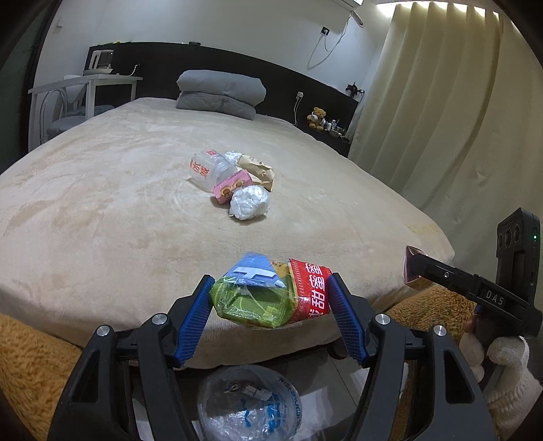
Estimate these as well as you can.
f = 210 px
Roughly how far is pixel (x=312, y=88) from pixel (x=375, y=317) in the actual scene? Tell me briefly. Roughly 240.5 centimeters in a straight line.
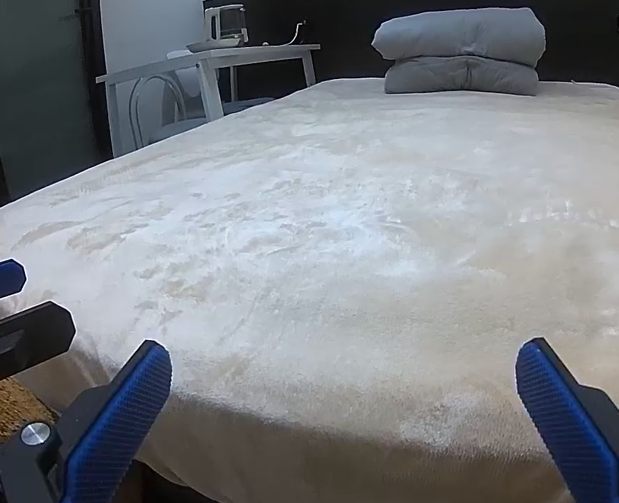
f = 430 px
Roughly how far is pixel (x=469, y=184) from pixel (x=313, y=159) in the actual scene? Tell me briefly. Roughly 26.8 centimeters in a straight line.
